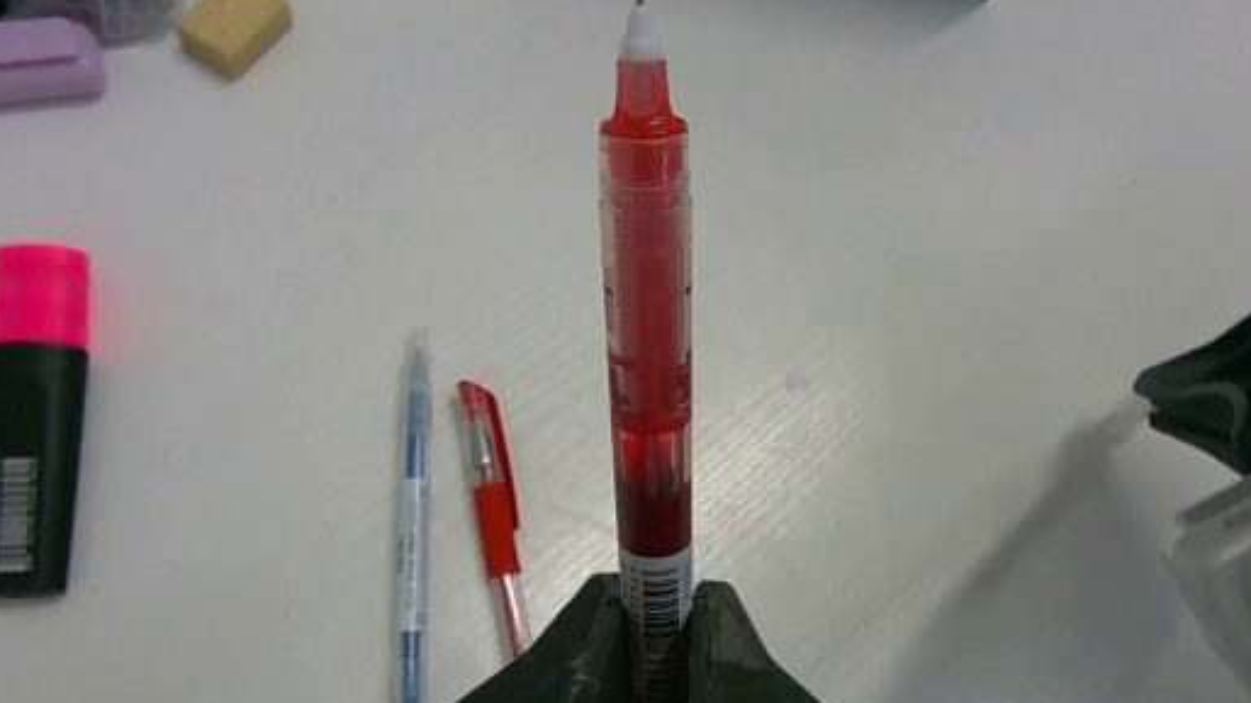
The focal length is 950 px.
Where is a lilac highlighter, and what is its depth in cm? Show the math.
Location: (15, 62)
Endpoints: (1, 24), (8, 104)
Size in the image = √((8 − 1)² + (104 − 24)²) = 80 px
Physical size ≈ 2.4 cm
Depth = focal length × physical size / size in the image = 950 × 2.4 / 80 = 28.5 cm
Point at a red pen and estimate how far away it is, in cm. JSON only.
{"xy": [490, 470], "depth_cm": 30.4}
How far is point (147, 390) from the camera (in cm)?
29.1
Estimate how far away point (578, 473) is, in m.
0.32
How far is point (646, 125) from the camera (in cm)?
9.3
